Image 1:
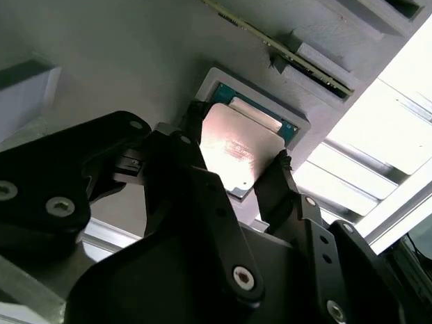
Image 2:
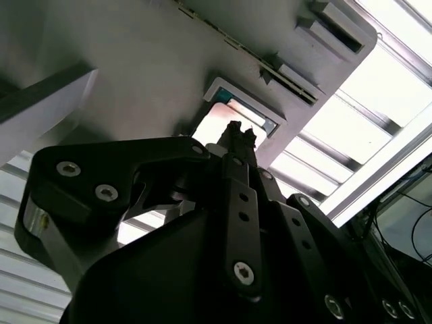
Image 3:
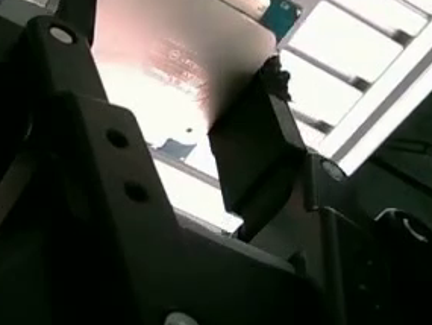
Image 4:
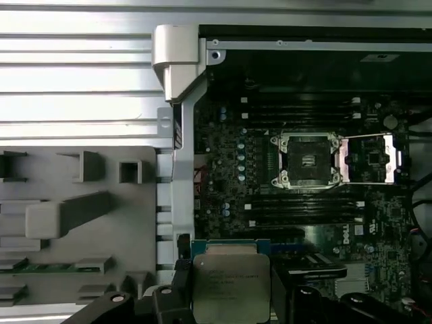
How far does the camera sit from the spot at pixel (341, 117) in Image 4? 35.8 centimeters
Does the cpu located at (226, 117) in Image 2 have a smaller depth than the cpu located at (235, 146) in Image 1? nope
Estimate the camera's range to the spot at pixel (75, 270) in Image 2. 6.4 centimeters
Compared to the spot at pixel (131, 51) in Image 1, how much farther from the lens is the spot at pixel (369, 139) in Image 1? 2.8 centimeters
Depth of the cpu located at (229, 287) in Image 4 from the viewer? 14.7 centimeters
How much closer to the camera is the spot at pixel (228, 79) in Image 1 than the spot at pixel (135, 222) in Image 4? 23.0 centimeters
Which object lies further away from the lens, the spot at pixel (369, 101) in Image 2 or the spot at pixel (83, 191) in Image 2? the spot at pixel (369, 101) in Image 2
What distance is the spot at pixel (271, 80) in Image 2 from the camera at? 15.4 centimeters
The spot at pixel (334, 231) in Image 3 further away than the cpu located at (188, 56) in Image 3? nope
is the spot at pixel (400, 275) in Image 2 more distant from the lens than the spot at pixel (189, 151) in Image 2 yep
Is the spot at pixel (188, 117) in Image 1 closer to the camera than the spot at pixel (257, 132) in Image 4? yep
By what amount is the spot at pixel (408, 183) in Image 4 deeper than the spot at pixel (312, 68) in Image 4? 9.9 centimeters
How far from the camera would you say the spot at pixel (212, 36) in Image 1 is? 13.0 centimeters
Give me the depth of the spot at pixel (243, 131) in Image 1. 13.8 centimeters
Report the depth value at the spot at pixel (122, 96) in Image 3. 14.5 centimeters
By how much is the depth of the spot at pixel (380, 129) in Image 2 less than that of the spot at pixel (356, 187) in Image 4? 15.9 centimeters
